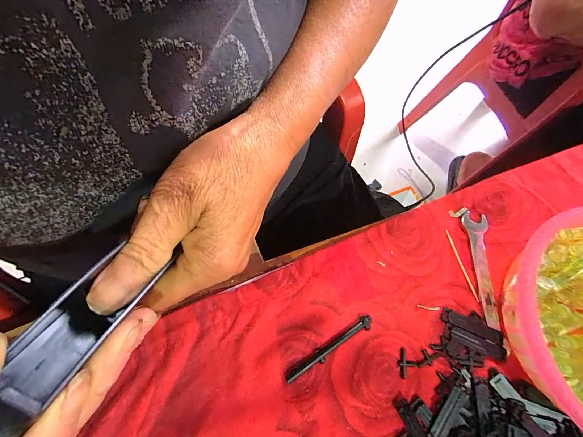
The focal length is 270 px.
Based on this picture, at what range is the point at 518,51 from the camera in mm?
450

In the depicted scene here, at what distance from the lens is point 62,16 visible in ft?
0.330

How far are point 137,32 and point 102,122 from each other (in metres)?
0.041

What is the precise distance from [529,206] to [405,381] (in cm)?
19.7

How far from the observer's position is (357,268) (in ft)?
0.766

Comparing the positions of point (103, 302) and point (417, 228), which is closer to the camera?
point (103, 302)

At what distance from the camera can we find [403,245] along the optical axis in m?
0.241

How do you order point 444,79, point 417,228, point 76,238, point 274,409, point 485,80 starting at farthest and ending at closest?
point 444,79 → point 485,80 → point 76,238 → point 417,228 → point 274,409

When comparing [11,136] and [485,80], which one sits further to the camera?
[485,80]

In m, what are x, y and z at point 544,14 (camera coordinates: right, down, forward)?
(0.315, -0.254, 0.339)

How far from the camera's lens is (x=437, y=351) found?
8.49 inches

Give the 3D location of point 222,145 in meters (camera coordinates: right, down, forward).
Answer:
(-0.036, -0.038, 0.144)

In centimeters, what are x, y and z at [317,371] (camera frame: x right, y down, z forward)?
(2.0, 11.9, 21.1)

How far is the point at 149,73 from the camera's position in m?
0.118

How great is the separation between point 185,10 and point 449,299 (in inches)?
10.21

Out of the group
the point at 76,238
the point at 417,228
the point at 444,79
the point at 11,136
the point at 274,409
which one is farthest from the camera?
the point at 444,79

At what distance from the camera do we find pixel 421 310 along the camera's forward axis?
225 mm

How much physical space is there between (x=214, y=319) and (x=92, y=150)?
147 mm

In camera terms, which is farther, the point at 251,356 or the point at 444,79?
the point at 444,79

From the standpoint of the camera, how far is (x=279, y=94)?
16.1 centimetres

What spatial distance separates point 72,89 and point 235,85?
74 mm

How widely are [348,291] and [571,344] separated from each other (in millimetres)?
162

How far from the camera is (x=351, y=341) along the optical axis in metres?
0.218
